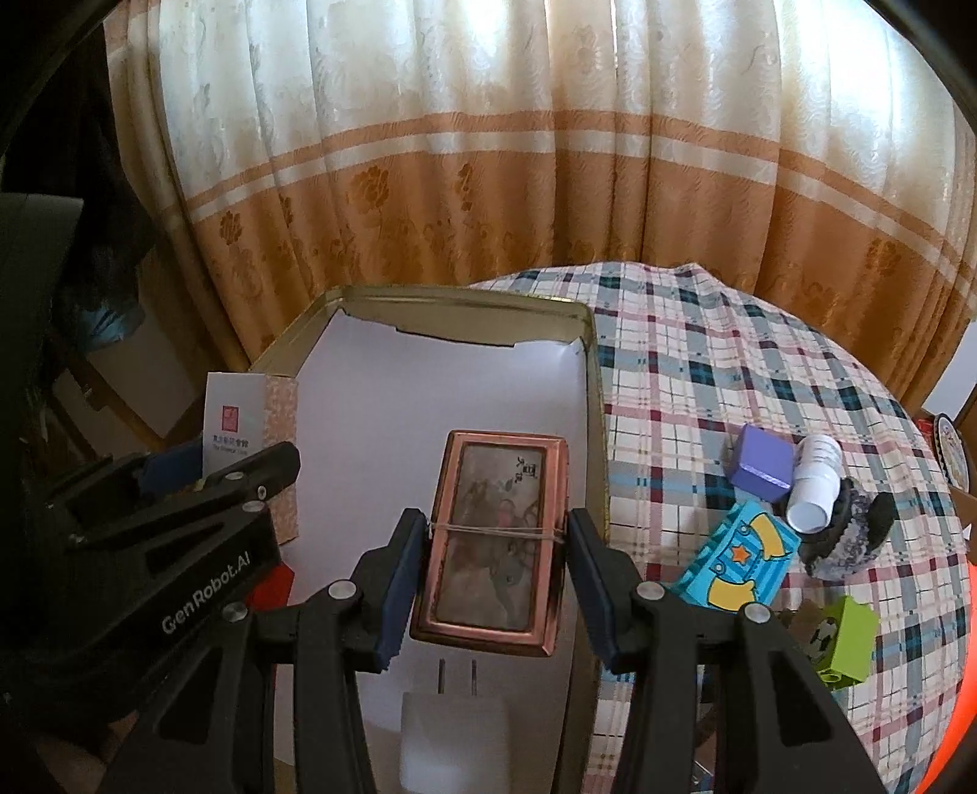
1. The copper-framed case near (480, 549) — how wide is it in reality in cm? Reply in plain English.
My estimate is 4.0 centimetres.
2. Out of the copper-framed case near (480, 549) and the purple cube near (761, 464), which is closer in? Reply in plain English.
It's the copper-framed case.
